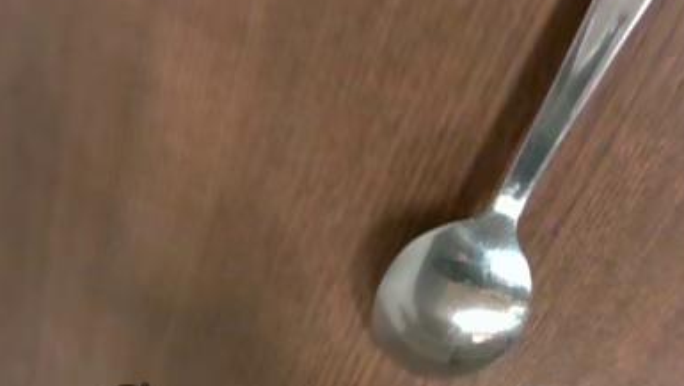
Query: If I'm looking through this camera, how far away is the point at [482, 372]?
1: 0.407 meters
2: 0.181 meters
3: 0.272 meters
Result: 2
Query: please estimate depth for the point at [443, 89]
1: 0.107 meters
2: 0.161 meters
3: 0.365 meters
4: 0.243 meters
Result: 2
Query: Of the point at [18, 363] and the point at [157, 77], which one is farther from the camera?
1: the point at [157, 77]
2: the point at [18, 363]
Result: 2
Query: Camera distance of the point at [212, 20]?
1: 0.083 meters
2: 0.177 meters
3: 0.815 meters
4: 0.380 meters
Result: 2
Query: Guess how far the point at [356, 93] is from the lens.
1: 0.652 meters
2: 0.416 meters
3: 0.266 meters
4: 0.169 meters
Result: 4
Query: I'd like the distance from the camera to the point at [414, 63].
1: 0.290 meters
2: 0.162 meters
Result: 2
